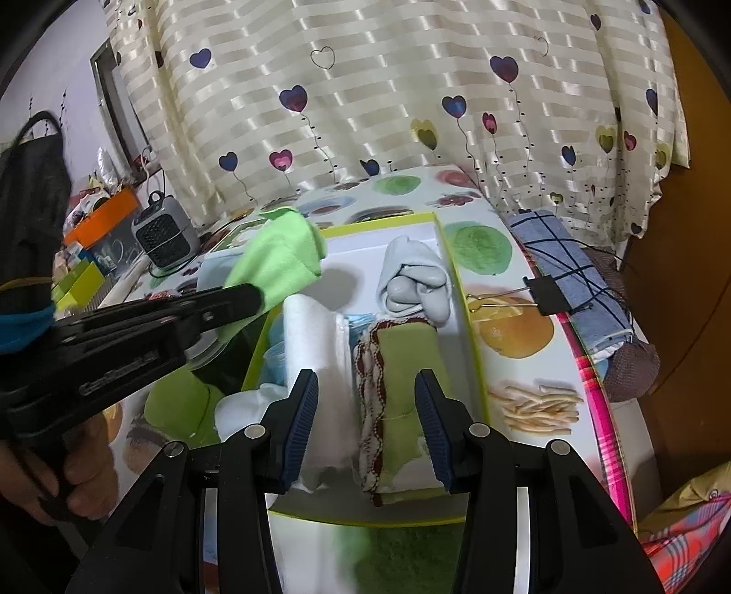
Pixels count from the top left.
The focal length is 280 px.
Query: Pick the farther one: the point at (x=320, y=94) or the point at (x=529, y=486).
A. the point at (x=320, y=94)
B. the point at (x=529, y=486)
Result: A
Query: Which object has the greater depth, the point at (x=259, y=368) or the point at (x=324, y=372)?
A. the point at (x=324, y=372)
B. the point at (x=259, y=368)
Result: B
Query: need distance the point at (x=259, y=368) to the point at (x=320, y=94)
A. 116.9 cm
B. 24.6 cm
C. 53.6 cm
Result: C
